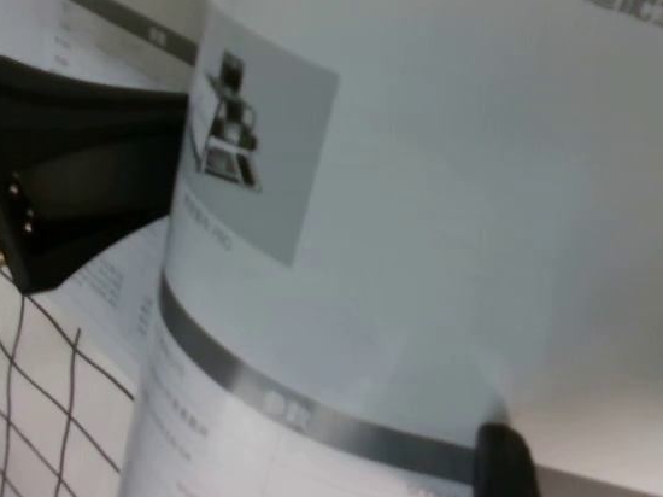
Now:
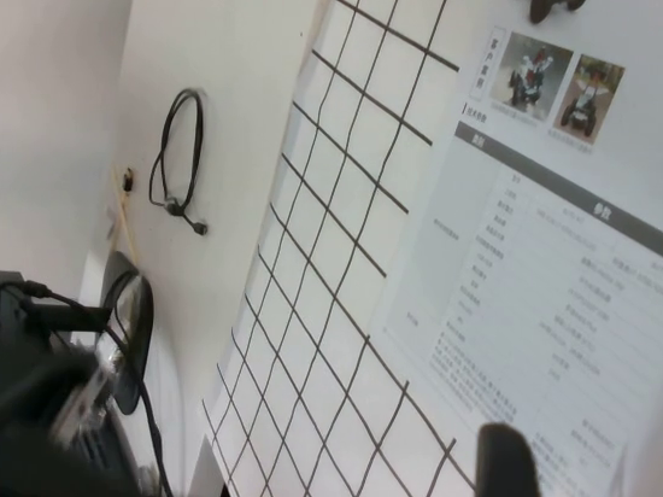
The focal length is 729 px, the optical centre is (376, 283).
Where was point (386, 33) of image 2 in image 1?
out of view
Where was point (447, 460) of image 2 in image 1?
[77, 352]
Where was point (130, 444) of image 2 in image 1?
out of view
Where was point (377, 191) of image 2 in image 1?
out of view
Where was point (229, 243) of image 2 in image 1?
out of view
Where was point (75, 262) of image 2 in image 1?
out of view
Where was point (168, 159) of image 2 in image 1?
out of view
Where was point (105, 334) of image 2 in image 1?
out of view
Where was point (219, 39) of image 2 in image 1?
out of view
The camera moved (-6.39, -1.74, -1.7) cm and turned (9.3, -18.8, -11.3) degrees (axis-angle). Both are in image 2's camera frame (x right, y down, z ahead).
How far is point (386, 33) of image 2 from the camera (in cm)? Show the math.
Same point in image 1: out of view, so can't triangulate
Depth ~ 42.3 cm
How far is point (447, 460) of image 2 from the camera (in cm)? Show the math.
Same point in image 1: (77, 352)
Lens distortion: small
With the camera's turn undone = (77, 352) rotated by (-9.3, 18.8, 11.3) degrees = (308, 430)
Parallax in x = 308 - 447 = -139 px
Pixels from centre = 308 - 376 = -68 px
Depth = (focal length * move right - pixels from centre * move ahead) / parallax = (729 * (-6.39) - (-68) * (-1.7)) / (-139) = (-4658.31 - 115.6) / (-139) = -4773.91 / (-139) = 34.3 cm
